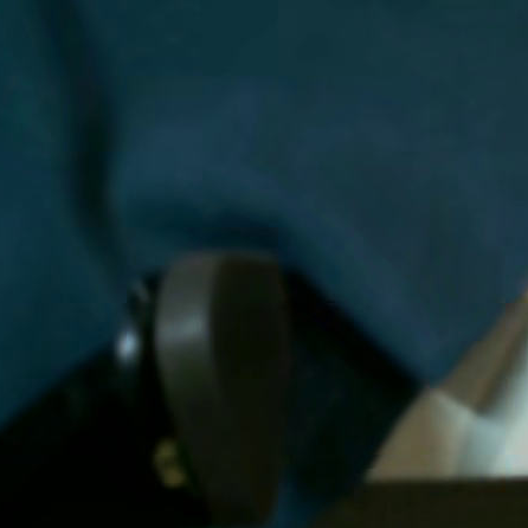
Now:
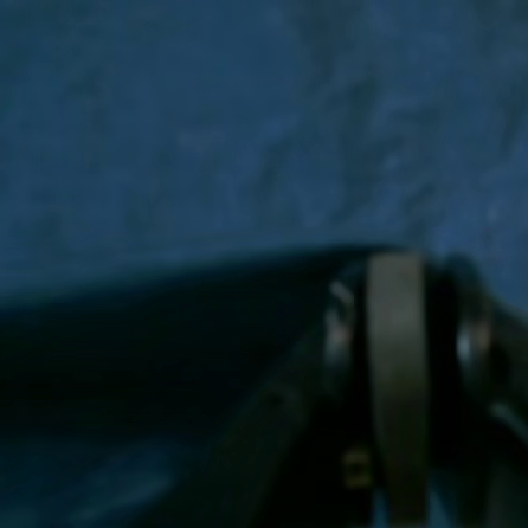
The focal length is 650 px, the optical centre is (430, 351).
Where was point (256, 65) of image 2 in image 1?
out of view
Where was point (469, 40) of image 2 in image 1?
out of view
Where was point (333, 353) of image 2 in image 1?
on the gripper
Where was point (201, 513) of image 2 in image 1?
on the gripper
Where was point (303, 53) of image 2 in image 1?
out of view
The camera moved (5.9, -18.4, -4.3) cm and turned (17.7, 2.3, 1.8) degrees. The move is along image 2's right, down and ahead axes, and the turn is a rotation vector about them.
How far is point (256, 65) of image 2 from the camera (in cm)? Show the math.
Same point in image 1: out of view, so can't triangulate
Depth ≈ 17.2 cm
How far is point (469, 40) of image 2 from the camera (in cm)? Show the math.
Same point in image 1: out of view, so can't triangulate
Depth ≈ 17.8 cm
